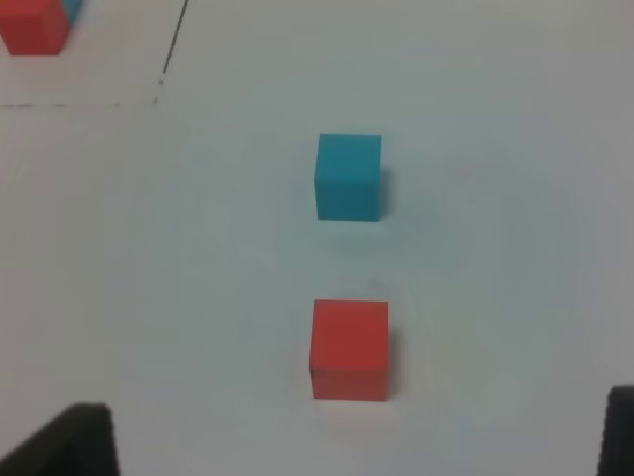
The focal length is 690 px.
depth of pixel (620, 221) = 45.1 centimeters
camera depth of pixel (19, 413) = 37.9 centimeters
pixel (403, 12) depth from viewpoint = 60.8 centimeters
proximity winner pixel (356, 20) vs pixel (575, 462) = Pixel (575, 462)
direct distance pixel (403, 12)–pixel (620, 221) = 27.1 centimeters
pixel (356, 20) / pixel (575, 462) distance = 40.4 centimeters
